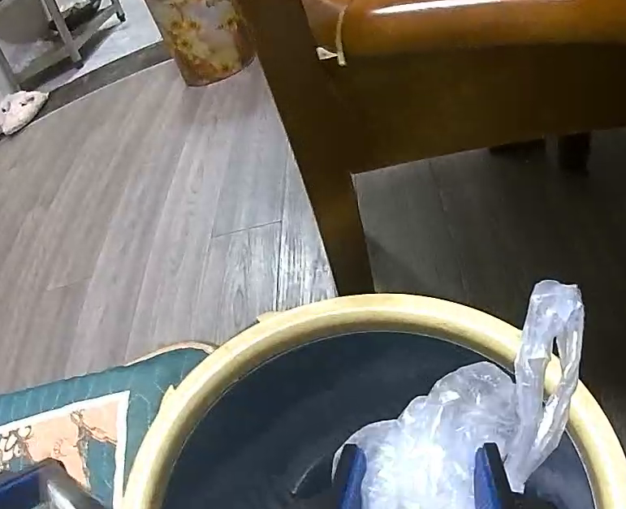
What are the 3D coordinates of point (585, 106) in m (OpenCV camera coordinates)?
(0.135, -0.083, 0.224)

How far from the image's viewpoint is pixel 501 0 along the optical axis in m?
0.186

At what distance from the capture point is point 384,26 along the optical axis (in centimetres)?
20.1

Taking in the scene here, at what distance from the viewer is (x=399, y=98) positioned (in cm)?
22.5

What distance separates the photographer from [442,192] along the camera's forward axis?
0.723 metres

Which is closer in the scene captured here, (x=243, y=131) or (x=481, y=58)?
(x=481, y=58)

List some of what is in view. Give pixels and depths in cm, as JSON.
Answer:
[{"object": "bin", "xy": [395, 306], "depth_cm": 27.3}, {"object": "wooden chair", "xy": [510, 13], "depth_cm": 18.6}]

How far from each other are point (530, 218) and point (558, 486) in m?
0.496

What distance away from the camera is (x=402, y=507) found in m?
0.111

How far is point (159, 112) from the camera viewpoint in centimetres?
120.5

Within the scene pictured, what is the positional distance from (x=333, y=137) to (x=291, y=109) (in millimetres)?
27

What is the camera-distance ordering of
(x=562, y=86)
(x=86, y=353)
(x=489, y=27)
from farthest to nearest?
1. (x=86, y=353)
2. (x=562, y=86)
3. (x=489, y=27)

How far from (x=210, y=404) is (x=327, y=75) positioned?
7.36 inches

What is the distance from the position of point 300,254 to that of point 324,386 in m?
0.410

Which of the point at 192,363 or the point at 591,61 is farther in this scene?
the point at 192,363

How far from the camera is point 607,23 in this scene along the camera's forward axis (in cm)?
17.5

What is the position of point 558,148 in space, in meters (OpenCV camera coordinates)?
(0.369, -0.178, 0.699)

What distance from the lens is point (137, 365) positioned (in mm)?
344
